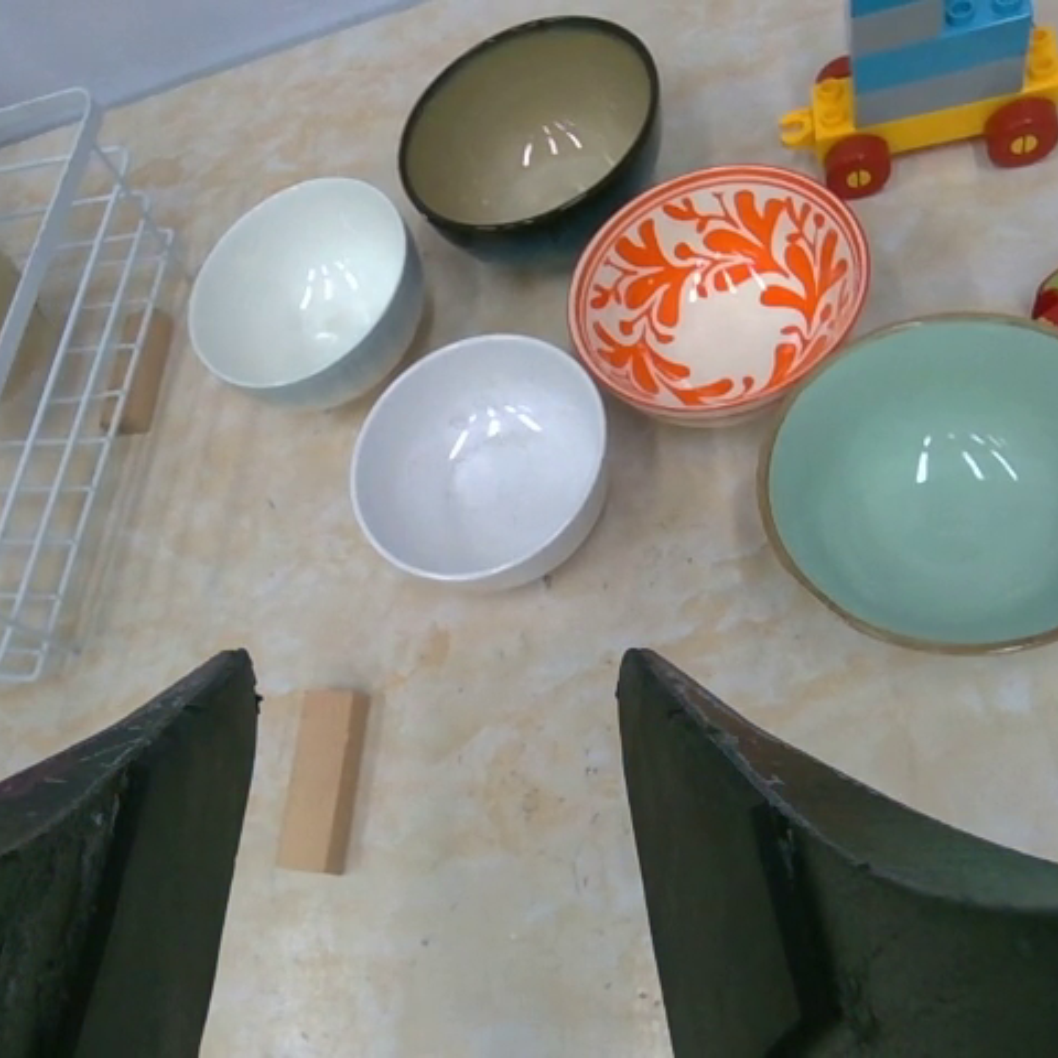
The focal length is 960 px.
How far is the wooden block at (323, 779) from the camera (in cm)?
38.7
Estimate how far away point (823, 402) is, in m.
0.336
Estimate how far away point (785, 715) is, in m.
0.353
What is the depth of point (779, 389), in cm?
34.1
